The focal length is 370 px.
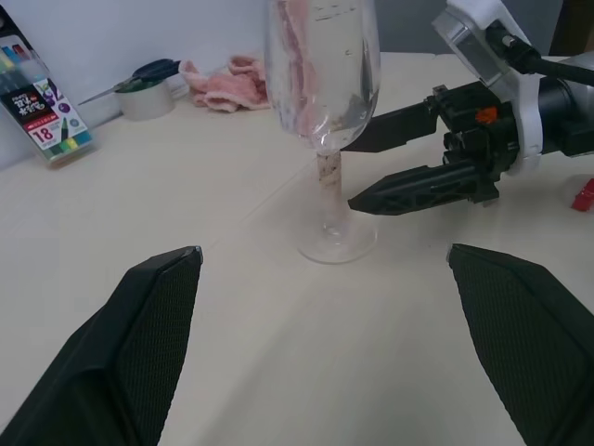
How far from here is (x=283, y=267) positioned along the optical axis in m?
0.277

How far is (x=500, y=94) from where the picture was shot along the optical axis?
20.6cm

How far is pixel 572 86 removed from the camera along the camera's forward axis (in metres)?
0.204

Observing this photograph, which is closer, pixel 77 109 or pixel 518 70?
pixel 518 70

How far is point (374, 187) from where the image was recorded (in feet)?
0.724

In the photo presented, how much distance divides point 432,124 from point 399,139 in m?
0.027

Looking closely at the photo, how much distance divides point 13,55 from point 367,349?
55.7cm

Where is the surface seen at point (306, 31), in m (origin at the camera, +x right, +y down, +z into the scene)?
(0.004, -0.094, 0.177)

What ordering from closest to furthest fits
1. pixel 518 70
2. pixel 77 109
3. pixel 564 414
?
pixel 564 414 < pixel 518 70 < pixel 77 109

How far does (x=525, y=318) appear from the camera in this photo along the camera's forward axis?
0.071 meters

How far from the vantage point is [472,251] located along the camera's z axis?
0.093 meters

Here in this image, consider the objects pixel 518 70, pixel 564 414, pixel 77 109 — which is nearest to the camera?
pixel 564 414

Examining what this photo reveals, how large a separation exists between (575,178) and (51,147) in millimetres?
585

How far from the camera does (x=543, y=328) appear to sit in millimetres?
66

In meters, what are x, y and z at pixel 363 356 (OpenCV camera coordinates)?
(0.038, 0.076, 0.211)

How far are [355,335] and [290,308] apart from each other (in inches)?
1.85

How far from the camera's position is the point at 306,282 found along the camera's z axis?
0.262m

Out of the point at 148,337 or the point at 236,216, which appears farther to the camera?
the point at 236,216

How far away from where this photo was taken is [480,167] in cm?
21.8

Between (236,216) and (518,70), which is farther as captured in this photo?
(236,216)

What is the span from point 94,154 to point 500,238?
0.505m

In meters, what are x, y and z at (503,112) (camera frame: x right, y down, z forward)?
(0.120, -0.066, 0.214)

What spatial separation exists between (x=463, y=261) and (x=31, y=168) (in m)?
0.584
